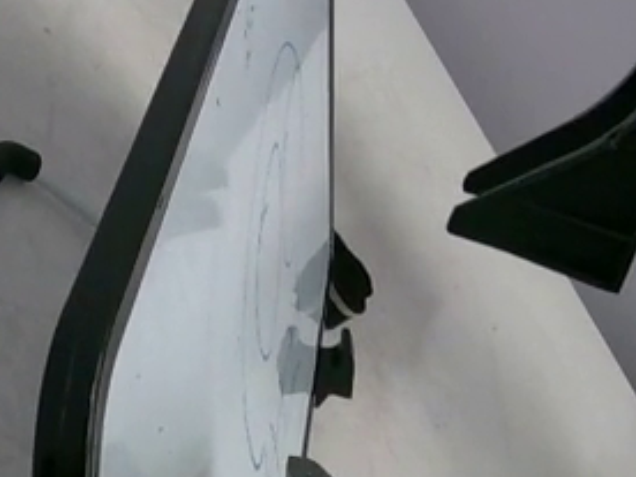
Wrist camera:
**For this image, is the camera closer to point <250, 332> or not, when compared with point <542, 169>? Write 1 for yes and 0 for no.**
1

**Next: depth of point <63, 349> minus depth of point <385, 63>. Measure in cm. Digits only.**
-63.6

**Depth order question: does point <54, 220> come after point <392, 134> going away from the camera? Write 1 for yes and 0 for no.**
0

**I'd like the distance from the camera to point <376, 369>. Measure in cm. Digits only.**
47.3

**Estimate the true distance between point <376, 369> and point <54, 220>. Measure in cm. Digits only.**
20.8

